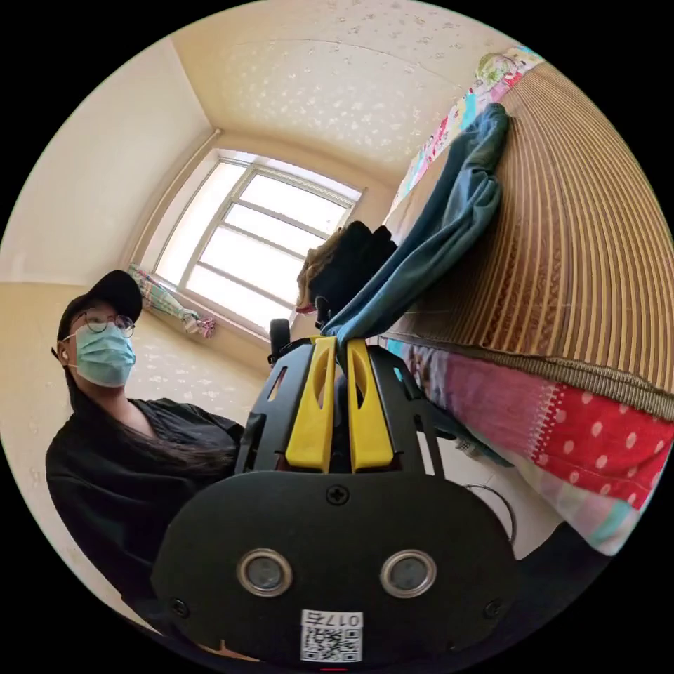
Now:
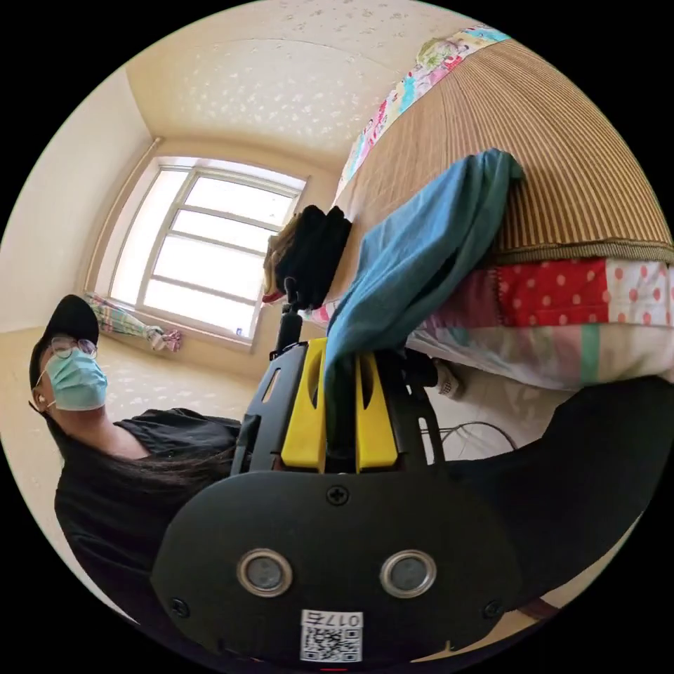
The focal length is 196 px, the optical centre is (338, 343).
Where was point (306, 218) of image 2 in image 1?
[350, 235]
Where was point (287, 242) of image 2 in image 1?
[326, 257]
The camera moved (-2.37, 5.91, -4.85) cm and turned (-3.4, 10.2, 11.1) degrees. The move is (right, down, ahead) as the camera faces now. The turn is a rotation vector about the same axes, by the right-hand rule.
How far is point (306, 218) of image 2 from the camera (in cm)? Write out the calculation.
In image 1: (350, 235)
Lens distortion: too large to triangulate
Depth ≈ 66.8 cm
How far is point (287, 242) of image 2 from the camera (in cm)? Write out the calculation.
In image 1: (326, 257)
Lens distortion: too large to triangulate
Depth ≈ 69.9 cm
